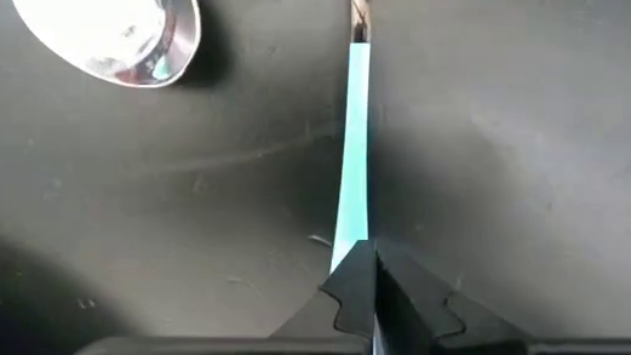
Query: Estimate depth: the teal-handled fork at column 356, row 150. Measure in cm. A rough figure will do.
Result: 11 centimetres
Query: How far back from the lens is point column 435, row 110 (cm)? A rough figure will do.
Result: 11 centimetres
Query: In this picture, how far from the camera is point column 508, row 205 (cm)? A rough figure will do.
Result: 12 centimetres
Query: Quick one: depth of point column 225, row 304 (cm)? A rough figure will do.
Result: 13 centimetres
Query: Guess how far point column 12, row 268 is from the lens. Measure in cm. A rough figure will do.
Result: 13 centimetres
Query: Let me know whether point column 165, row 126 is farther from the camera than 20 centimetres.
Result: No
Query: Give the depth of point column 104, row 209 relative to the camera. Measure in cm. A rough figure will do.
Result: 12 centimetres
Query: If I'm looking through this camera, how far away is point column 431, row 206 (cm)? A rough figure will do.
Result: 12 centimetres
